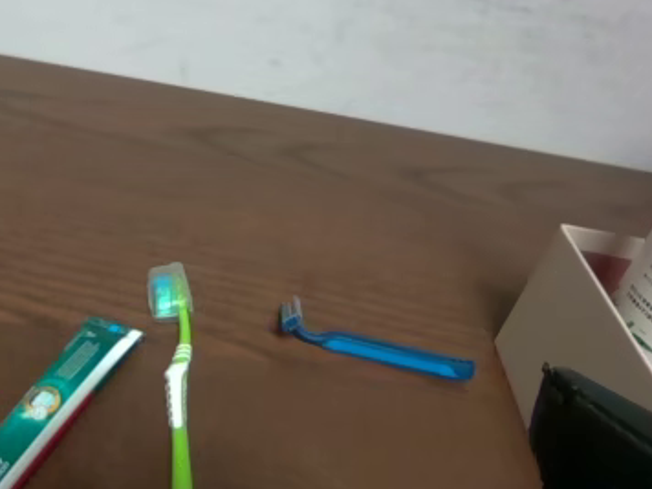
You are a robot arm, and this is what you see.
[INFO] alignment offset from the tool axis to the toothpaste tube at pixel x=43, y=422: left 3.2 in, then down 4.8 in
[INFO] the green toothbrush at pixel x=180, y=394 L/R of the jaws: left
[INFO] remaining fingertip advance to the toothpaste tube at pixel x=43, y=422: 4.3 in
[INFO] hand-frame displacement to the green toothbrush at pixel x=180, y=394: left 1.1 in, then down 5.4 in, then forward 5.5 in
